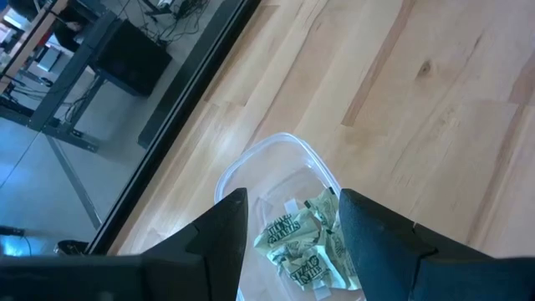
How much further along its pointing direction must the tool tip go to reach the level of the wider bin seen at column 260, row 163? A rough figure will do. It's 6 inches.
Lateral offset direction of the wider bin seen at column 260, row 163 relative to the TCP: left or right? Left for the wider bin seen at column 260, row 163.
